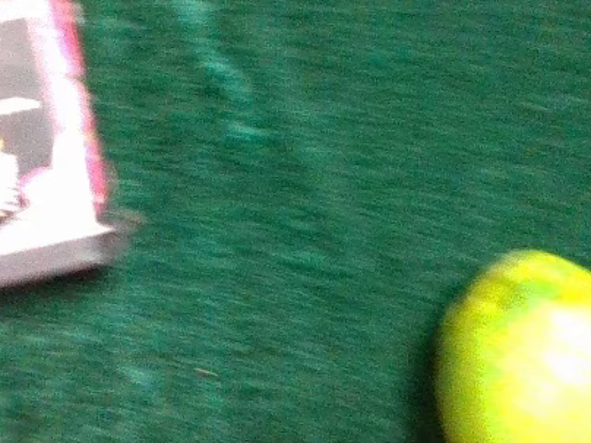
Query: Camera distance of the spot at pixel (x=21, y=78) in inches? Just the number.
Result: 8.4
Query: Let me know the depth of the spot at pixel (x=283, y=135). Answer in inches. Just the number.
Result: 10.3
Query: Under 10 inches from the camera, the spot at pixel (x=9, y=13)? (yes/no)
Result: yes
Query: Compute the depth of the spot at pixel (x=353, y=424) in camera coordinates. Answer in inches. Just the number.
Result: 10.9
